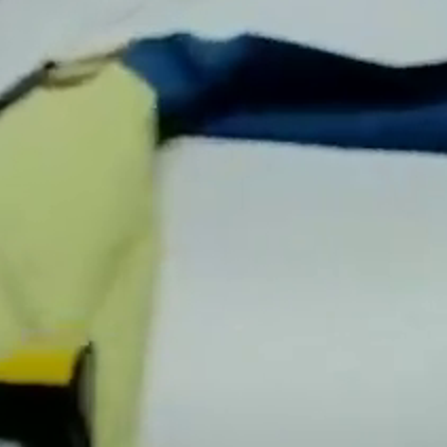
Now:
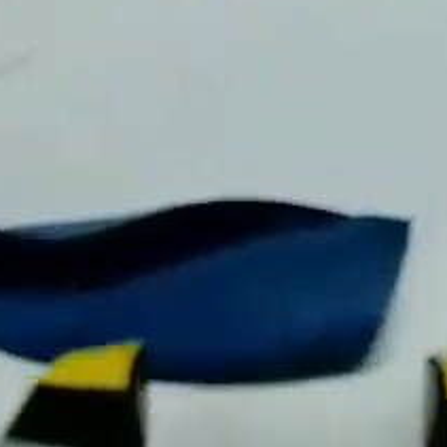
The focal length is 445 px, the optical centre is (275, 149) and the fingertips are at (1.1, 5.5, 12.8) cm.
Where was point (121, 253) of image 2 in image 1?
[403, 88]
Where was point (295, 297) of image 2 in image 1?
out of view
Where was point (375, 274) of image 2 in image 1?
out of view
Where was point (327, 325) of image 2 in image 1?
out of view
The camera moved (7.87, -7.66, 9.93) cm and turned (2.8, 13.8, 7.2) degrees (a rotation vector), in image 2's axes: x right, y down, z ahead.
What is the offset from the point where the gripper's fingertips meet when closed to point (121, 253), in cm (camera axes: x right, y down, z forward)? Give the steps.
In image 1: (403, 88)
Lens distortion: too large to triangulate
Estimated depth ≈ 17.8 cm
Right of the camera ≈ -6.6 cm
Down from the camera ≈ 4.4 cm
Offset = (right, down, depth) - fingertips = (-6.6, 4.4, 17.8) - (1.1, 5.5, 12.8) = (-7.7, -1.1, 5.0) cm
Between the fingers? no
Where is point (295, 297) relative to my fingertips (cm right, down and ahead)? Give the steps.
In image 1: out of view, so can't triangulate
Estimated depth ≈ 15.1 cm
Right of the camera ≈ 0.7 cm
Down from the camera ≈ 5.2 cm
Offset = (right, down, depth) - fingertips = (0.7, 5.2, 15.1) - (1.1, 5.5, 12.8) = (-0.4, -0.3, 2.3) cm
Between the fingers? no
